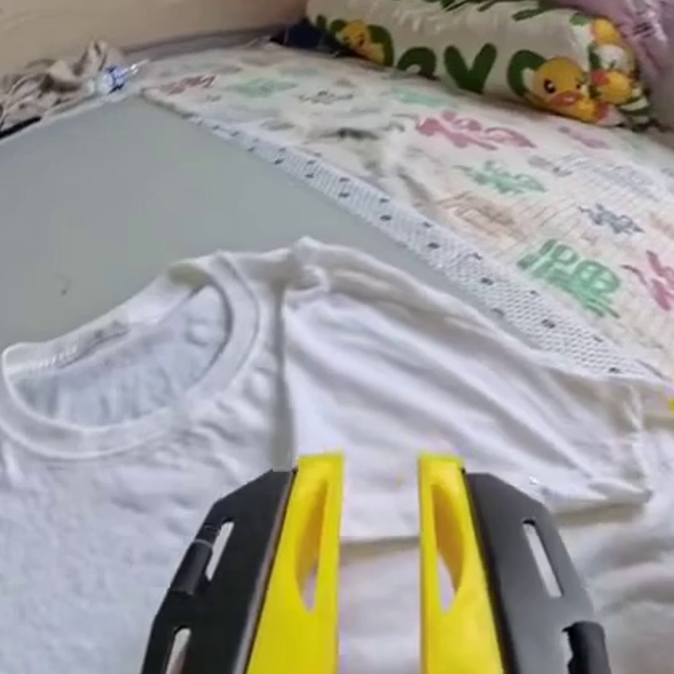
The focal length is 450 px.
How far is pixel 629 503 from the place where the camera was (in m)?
0.297

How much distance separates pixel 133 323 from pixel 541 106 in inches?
61.19

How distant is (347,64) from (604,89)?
979 millimetres

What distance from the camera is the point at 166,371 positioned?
402 mm

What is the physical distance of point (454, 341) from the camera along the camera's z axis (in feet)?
1.439

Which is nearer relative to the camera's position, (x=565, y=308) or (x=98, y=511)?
(x=98, y=511)

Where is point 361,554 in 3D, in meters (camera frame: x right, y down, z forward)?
(0.015, 0.143, 0.276)

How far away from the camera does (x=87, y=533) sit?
0.282 m

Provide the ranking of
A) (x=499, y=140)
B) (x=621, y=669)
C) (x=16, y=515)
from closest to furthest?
(x=621, y=669), (x=16, y=515), (x=499, y=140)

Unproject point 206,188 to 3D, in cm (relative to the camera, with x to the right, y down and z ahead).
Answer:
(-21.3, -24.8, 72.6)

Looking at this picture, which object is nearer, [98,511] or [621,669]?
[621,669]

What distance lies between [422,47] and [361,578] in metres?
1.886

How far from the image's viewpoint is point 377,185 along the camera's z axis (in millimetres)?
751

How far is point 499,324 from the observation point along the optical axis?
1.572 feet

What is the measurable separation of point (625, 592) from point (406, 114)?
1.180m

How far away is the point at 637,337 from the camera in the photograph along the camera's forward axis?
500mm

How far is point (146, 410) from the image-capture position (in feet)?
1.207

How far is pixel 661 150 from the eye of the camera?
1.388m

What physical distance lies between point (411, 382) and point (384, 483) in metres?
0.108

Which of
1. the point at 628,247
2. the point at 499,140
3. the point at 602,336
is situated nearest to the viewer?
the point at 602,336

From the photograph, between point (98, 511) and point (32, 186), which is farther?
point (32, 186)

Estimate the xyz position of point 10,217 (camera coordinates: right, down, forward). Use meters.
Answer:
(-0.598, -0.252, 0.719)

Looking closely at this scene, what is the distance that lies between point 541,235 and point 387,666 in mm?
652
